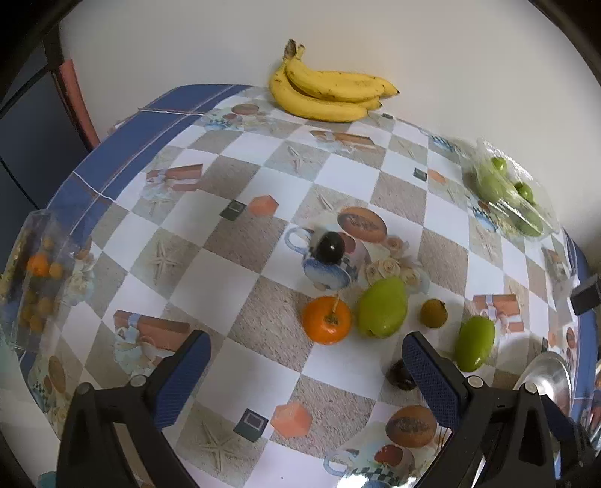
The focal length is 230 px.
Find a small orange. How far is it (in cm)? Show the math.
Location: (326, 315)
Edges: (302, 320), (351, 320)
Size in pixels = 351 - 302 = 49 px
Physical size ≈ 3.5 cm
Distance = focal length × physical size / size in pixels = 230 × 3.5 / 49 = 16.4 cm
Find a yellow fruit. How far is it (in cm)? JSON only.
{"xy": [301, 106], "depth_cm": 29.6}
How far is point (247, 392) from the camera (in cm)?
15.3
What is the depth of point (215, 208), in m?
0.226
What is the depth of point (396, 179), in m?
0.258
